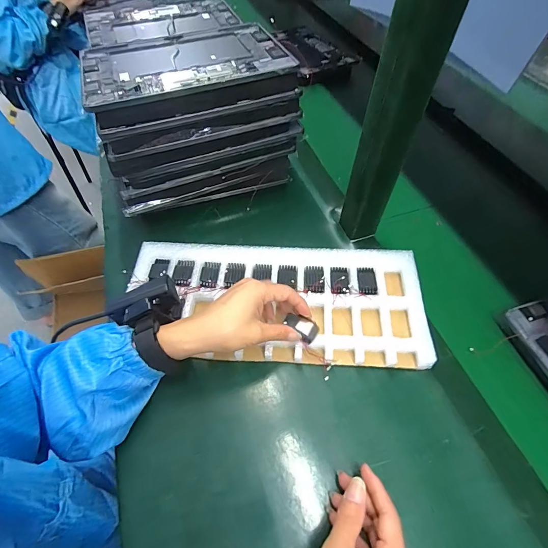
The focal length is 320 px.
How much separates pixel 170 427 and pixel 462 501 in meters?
0.296

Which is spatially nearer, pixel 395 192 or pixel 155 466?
pixel 155 466

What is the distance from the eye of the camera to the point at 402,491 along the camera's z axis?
0.311 meters

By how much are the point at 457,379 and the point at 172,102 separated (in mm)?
454

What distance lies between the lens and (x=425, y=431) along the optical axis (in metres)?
0.341

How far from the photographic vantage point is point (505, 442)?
0.332 metres

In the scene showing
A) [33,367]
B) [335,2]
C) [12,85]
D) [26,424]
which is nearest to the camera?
[26,424]

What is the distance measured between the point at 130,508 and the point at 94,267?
2.196 feet

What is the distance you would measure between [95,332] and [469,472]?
15.65 inches

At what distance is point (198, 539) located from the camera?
29.5 cm

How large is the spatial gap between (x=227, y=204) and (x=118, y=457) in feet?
1.235

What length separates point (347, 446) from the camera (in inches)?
13.12

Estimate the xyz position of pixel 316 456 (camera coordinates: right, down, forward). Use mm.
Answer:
(44, 187, 330)

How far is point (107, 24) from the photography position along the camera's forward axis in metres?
0.579

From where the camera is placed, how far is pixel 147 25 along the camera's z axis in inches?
22.96

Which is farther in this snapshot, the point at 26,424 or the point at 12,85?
the point at 12,85

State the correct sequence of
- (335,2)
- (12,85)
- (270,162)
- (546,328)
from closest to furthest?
(546,328)
(270,162)
(12,85)
(335,2)

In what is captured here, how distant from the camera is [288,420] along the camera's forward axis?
350 millimetres

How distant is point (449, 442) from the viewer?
13.11 inches

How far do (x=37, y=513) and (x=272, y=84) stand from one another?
462 millimetres

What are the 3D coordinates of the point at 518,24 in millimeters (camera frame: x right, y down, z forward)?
(392, -400, 517)

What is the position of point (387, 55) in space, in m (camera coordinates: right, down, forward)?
(0.108, -0.208, 0.307)

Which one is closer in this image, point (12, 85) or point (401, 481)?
point (401, 481)
